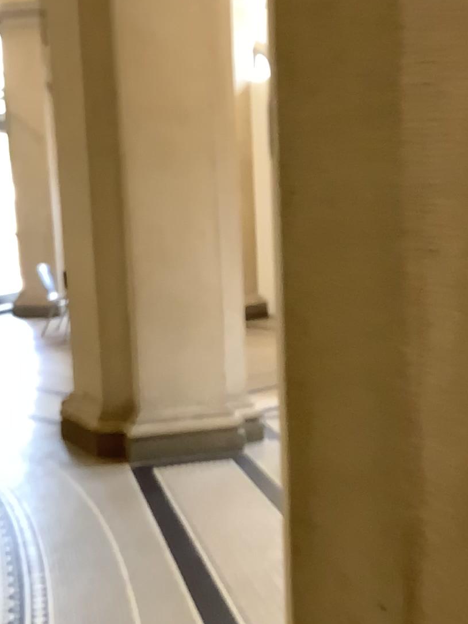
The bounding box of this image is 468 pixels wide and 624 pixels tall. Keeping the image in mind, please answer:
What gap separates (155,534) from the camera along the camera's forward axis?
4173mm

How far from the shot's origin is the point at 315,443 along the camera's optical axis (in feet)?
3.96

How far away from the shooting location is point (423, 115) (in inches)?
36.1

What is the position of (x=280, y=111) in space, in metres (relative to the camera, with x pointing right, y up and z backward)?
(0.06, 0.26, -1.23)

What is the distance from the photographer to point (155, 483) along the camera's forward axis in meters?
4.92

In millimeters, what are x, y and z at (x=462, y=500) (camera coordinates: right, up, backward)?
(236, -195, -948)

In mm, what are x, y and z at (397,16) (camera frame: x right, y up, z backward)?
(193, 349, -1104)

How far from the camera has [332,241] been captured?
3.82 feet

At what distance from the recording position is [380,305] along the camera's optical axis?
115 centimetres

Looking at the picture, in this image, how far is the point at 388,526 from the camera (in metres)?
1.18

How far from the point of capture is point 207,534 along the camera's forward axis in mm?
4156

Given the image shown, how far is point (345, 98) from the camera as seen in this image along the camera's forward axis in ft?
3.71
